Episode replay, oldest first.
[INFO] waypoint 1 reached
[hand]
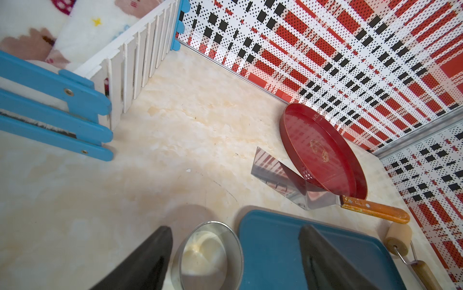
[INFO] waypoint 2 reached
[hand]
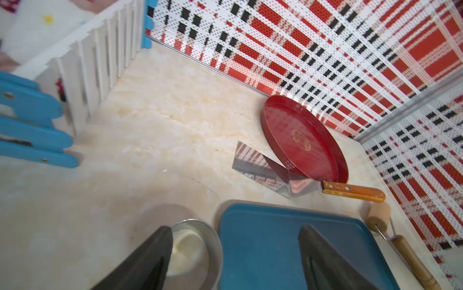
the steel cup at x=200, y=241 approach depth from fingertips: 66 millimeters
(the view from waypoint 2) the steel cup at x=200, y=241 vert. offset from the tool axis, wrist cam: 104 millimeters down
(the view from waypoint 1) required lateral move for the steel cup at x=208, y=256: Left
